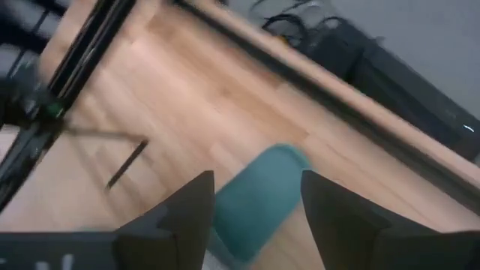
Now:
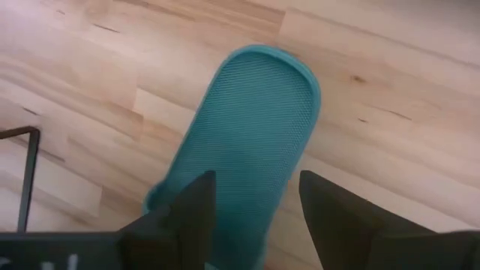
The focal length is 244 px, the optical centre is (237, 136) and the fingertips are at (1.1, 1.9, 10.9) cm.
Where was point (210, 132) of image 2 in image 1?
[250, 179]
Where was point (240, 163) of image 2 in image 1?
[259, 202]
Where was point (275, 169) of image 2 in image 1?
[277, 211]
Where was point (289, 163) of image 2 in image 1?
[285, 211]
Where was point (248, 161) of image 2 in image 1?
[264, 202]
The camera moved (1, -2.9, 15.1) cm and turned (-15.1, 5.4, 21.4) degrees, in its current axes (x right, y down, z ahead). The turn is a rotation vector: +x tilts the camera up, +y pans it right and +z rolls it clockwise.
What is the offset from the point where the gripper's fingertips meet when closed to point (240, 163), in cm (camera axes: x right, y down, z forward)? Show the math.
Match in image 1: (259, 202)
Lens distortion: small
With the camera's turn undone = (259, 202) rotated by (15.1, -5.4, -21.4) degrees = (246, 130)
Disparity in y = 130 - 163 = -33 px
Pixels from centre = 130 - 136 = -6 px
Depth = (focal length * move down - pixels from centre * move ahead) / disparity = (244 * (-2.9) - (-6) * 15.1) / (-33) = (-707.6 - (-90.6)) / (-33) = -617 / (-33) = 18.7 cm
Right of the camera = (x - centre x) * depth / focal length = (240 - 237) * 18.7 / 244 = 0.2 cm
Down from the camera = (y - centre y) * depth / focal length = (163 - 136) * 18.7 / 244 = 2.1 cm
From the fingertips = (right, down, depth) - fingertips = (0.2, 2.1, 18.7) - (1.1, 1.9, 10.9) = (-0.9, 0.2, 7.8) cm
Between the fingers? no
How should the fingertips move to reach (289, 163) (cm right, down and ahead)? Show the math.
Match in image 1: (285, 211)
Lens distortion: small
With the camera's turn undone = (285, 211) rotated by (15.1, -5.4, -21.4) degrees = (272, 128)
Disparity in y = 128 - 163 = -35 px
Pixels from centre = 128 - 136 = -8 px
Depth = (focal length * move down - pixels from centre * move ahead) / disparity = (244 * (-2.9) - (-8) * 15.1) / (-35) = (-707.6 - (-120.8)) / (-35) = -586.8 / (-35) = 16.8 cm
Right of the camera = (x - centre x) * depth / focal length = (289 - 237) * 16.8 / 244 = 3.6 cm
Down from the camera = (y - centre y) * depth / focal length = (163 - 136) * 16.8 / 244 = 1.9 cm
From the fingertips = (right, down, depth) - fingertips = (3.6, 1.9, 16.8) - (1.1, 1.9, 10.9) = (2.5, 0.0, 5.9) cm
Between the fingers? no
